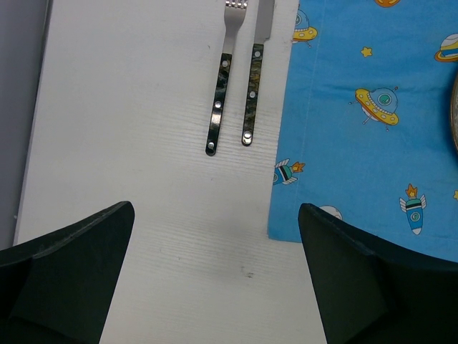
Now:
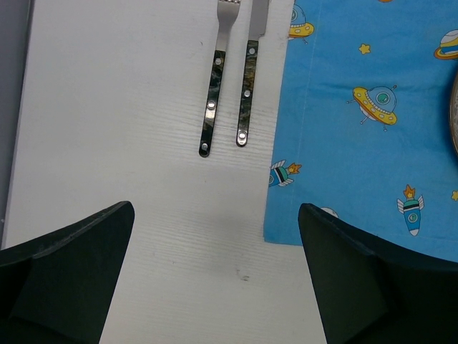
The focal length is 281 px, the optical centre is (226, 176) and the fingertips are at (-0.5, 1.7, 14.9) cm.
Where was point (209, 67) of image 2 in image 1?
[216, 70]
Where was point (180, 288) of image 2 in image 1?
[186, 284]
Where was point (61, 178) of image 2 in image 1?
[71, 177]
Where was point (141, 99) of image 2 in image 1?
[150, 100]
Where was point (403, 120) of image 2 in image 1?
[405, 121]
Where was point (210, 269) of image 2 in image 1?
[215, 265]
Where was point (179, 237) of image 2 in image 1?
[185, 234]
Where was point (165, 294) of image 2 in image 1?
[171, 290]
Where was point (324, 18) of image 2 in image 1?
[327, 23]
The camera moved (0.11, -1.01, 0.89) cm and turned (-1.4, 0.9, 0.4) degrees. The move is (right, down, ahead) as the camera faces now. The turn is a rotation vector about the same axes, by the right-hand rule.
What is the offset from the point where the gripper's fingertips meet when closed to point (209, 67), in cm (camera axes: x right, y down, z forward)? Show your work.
In image 1: (216, 70)
Lens distortion: small
With the camera's turn undone = (216, 70) rotated by (1.4, -0.9, -0.4) degrees = (211, 62)
Parallax in y = 62 − 67 = -5 px, too small to triangulate
Estimated depth ≈ 31.0 cm
Right of the camera = (x − centre x) × depth ÷ focal length = (209 − 226) × 31.0 ÷ 281 = -1.9 cm
Down from the camera = (y − centre y) × depth ÷ focal length = (67 − 176) × 31.0 ÷ 281 = -12.0 cm
Offset = (right, down, depth) − fingertips = (-1.9, -12.0, 31.0) − (-0.5, 1.7, 14.9) = (-1.4, -13.7, 16.1) cm
Would closing now pinch that exact spot? no
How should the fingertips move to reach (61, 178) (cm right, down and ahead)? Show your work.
In image 1: (71, 177)
Lens distortion: small
With the camera's turn undone = (71, 177) rotated by (1.4, -0.9, -0.4) degrees = (65, 171)
Parallax in y = 171 − 178 = -7 px, too small to triangulate
Estimated depth ≈ 32.2 cm
Right of the camera ≈ -19.1 cm
Down from the camera ≈ 0.2 cm
Offset = (right, down, depth) − fingertips = (-19.1, 0.2, 32.2) − (-0.5, 1.7, 14.9) = (-18.6, -1.5, 17.3) cm
Would closing now pinch that exact spot? no
